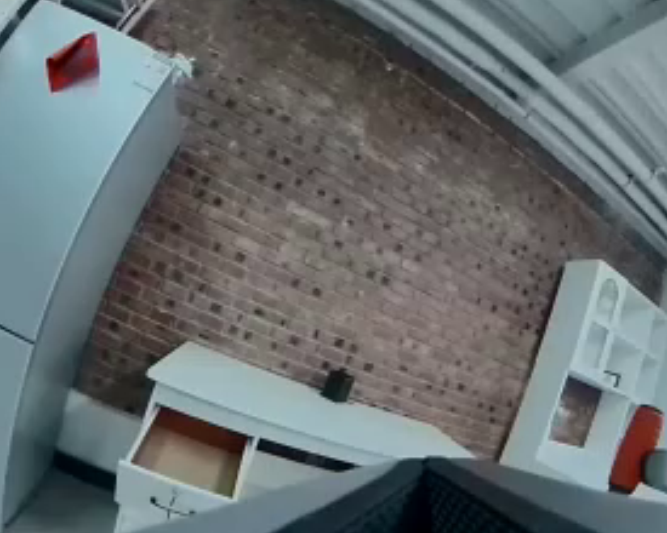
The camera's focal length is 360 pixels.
[request] whats closer to the camera the point at (221, 449) or the brick wall @ (352, 204)
Answer in JSON.
[reply] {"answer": "point at (221, 449)"}
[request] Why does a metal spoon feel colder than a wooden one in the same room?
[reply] Metal conducts heat away from your hand faster than wood does, so it feels colder even at the same temperature.
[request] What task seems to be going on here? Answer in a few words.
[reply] Possibly opening or closing a drawer
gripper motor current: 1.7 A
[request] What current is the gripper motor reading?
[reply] The gripper motor current is 1.7 A.
[request] please estimate depth for the point at (563, 318)
Report lengths in m. Answer in JSON.
[reply] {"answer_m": 1.77}
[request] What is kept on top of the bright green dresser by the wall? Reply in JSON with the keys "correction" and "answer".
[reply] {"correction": "The dresser is white, not bright green.", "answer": "a small dark object"}
[request] Which sits in front relative to the camera, the point at (207, 405) or the point at (483, 98)? Answer in JSON.
[reply] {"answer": "point at (207, 405)"}
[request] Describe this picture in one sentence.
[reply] A tilted indoor view shows a brick wall with a white dresser in front of it, a tall pale cabinet or fridge on the left, and a white shelf unit on the right.
